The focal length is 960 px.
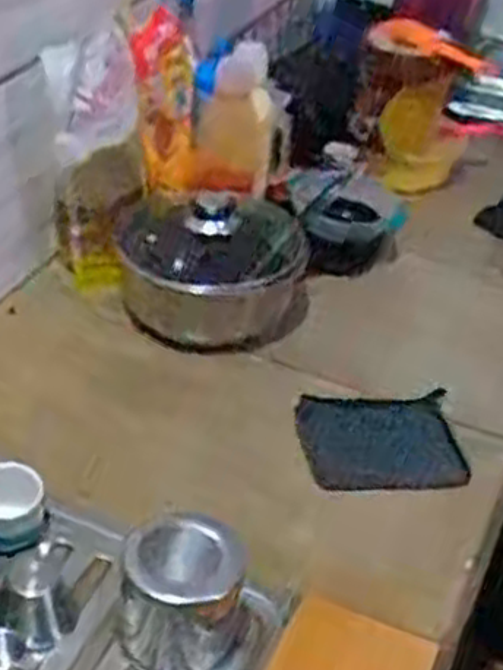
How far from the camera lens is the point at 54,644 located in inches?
29.19

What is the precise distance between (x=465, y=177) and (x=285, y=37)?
2.123 feet

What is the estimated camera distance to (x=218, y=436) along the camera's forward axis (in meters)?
1.14

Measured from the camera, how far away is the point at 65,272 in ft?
3.94

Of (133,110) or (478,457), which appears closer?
(478,457)

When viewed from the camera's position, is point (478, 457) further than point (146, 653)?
Yes

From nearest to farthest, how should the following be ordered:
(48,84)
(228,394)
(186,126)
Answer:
(48,84)
(228,394)
(186,126)

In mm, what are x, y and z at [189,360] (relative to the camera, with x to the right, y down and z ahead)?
(-71, 30, 1087)

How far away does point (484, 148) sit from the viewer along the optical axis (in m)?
1.44

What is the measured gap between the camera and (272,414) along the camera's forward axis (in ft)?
3.62

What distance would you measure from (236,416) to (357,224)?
0.30m

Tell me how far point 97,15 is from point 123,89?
85mm

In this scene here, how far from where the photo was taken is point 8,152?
1.07 m

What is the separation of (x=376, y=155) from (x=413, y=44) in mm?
142

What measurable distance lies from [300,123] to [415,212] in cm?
18.7

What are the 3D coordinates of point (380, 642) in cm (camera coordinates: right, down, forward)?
(10.7, 25.0, 76.0)

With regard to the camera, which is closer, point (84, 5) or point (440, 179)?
point (84, 5)

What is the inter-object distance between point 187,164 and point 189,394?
0.29 metres

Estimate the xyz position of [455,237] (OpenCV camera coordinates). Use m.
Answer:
(0.263, -0.120, 1.320)

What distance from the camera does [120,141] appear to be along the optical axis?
3.565 feet

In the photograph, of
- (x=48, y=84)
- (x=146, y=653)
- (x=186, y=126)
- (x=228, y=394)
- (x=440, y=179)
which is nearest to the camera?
(x=146, y=653)

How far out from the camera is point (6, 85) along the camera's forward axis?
984mm

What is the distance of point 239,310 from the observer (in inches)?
41.40
